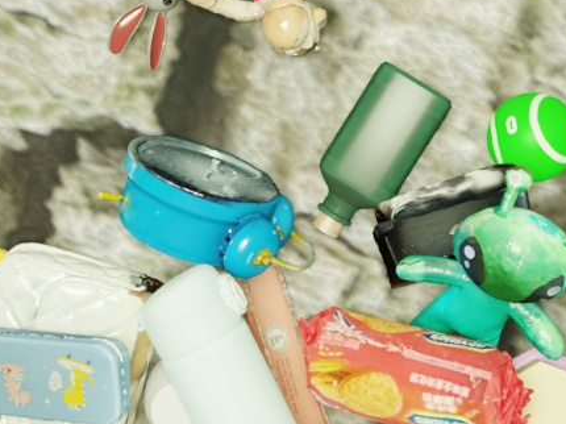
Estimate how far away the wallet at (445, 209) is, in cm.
88.2
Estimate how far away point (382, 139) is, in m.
0.86
